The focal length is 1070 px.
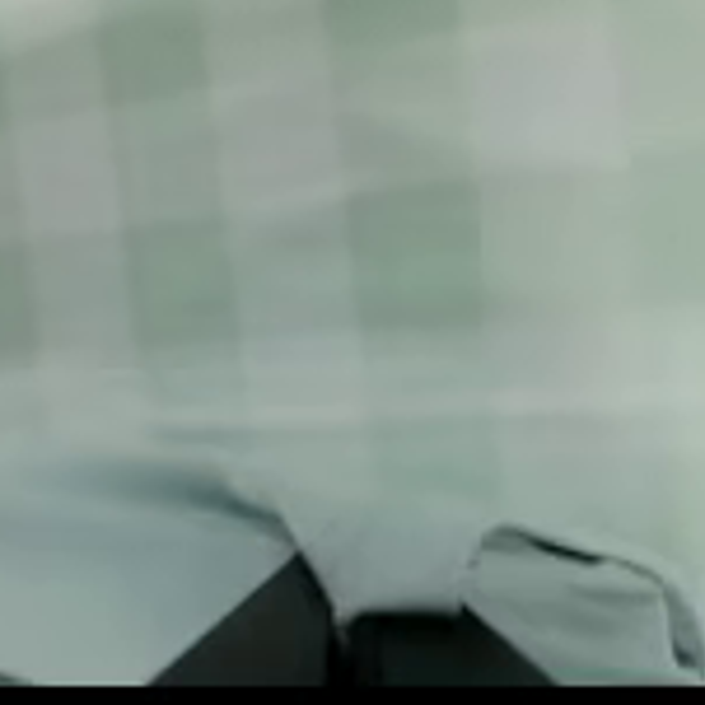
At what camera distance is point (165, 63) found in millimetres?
343

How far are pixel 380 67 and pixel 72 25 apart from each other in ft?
0.378

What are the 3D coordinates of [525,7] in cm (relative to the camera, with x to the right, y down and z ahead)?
(4.7, -9.5, 29.4)

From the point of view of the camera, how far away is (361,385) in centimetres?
32.2

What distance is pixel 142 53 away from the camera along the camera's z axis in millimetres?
347

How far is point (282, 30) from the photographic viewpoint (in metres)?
0.326

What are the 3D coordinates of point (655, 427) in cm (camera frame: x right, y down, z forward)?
(8.2, 2.0, 28.9)

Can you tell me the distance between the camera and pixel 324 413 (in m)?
0.330

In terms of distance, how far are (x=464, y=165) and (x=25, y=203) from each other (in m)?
0.161

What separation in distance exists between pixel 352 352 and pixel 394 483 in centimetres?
4.1

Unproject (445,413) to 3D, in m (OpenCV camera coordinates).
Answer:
(0.027, 0.018, 0.311)

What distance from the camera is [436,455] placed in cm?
31.6

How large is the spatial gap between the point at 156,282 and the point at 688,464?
175 mm

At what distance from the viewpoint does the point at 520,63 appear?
11.62 inches

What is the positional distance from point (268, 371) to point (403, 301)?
51mm

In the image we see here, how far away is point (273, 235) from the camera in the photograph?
0.331 m

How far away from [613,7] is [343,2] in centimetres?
8.0

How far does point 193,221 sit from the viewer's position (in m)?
0.343
